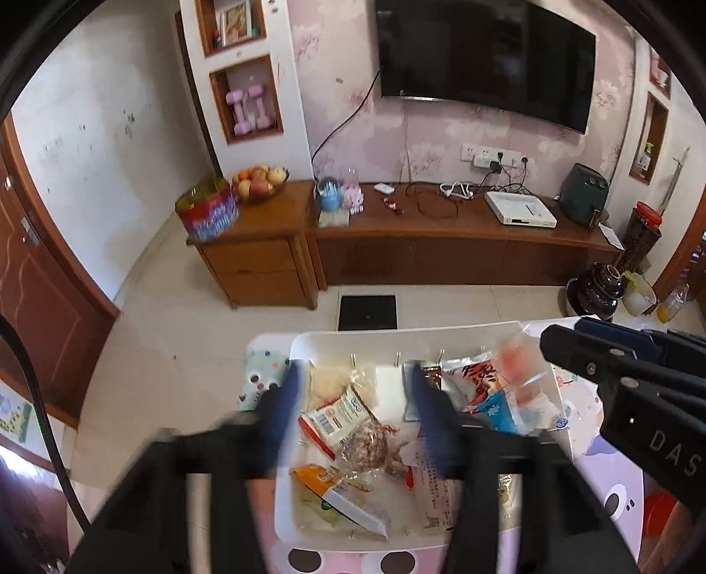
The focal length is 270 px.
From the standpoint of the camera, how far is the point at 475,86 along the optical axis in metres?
0.804

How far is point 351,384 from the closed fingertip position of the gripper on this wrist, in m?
0.208

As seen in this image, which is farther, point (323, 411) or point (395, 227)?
point (395, 227)

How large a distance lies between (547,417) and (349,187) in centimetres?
116.9

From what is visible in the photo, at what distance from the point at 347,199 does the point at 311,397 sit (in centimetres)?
99.8

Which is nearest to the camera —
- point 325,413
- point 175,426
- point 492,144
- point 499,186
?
point 325,413

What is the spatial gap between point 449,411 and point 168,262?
2161 millimetres

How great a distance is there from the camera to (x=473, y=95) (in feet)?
2.748

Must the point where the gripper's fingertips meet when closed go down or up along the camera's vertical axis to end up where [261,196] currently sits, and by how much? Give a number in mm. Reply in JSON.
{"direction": "up", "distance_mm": 464}

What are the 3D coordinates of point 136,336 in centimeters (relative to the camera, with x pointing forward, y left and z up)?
(127.4, 132.6, -22.9)

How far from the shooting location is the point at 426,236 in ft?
3.466

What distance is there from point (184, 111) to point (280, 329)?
7.991ft

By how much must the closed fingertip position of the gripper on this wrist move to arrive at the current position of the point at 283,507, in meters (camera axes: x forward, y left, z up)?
(0.070, 0.066, -0.168)

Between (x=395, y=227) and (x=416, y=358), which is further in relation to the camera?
(x=395, y=227)

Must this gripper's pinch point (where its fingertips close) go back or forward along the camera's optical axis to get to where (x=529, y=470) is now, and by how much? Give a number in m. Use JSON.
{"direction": "back", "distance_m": 0.078}

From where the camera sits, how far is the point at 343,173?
1.144 meters

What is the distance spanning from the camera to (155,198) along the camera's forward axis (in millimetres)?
1739

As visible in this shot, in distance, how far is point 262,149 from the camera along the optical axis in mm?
1067

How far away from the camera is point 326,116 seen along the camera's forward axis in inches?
40.96

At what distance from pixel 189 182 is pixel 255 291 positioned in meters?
1.882

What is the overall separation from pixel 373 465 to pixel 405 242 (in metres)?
0.967

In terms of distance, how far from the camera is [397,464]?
264 millimetres

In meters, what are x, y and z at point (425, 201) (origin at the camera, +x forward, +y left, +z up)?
(1.173, -0.343, 0.455)

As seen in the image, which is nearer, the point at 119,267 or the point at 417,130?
the point at 417,130

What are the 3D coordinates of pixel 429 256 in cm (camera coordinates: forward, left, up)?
(116.3, -35.0, 19.0)

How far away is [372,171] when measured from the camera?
1.264 meters

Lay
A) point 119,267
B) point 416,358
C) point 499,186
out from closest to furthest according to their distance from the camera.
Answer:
point 416,358 → point 499,186 → point 119,267
